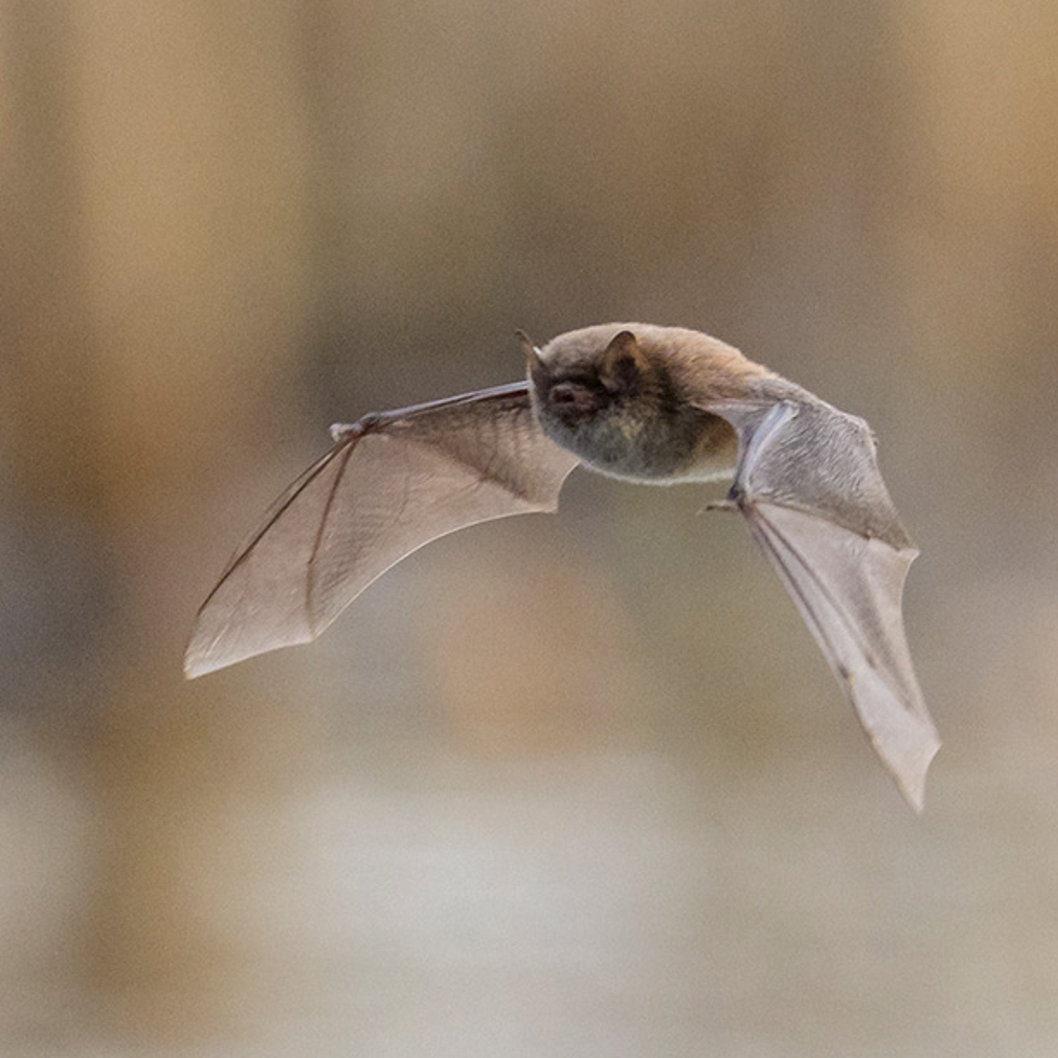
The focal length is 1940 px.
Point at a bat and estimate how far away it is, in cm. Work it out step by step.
Position in the image: (619, 438)
Edges: (288, 490), (898, 521)
Span in pixels = sqrt((898 - 288)**2 + (521 - 490)**2) = 611 px
Real span ~ 14.5 cm
Depth = focal length * real span / span in pixels = 1940 * 14.5 / 611 = 46.0 cm
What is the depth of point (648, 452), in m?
0.44
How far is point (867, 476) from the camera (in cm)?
48.6
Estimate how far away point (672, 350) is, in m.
0.45
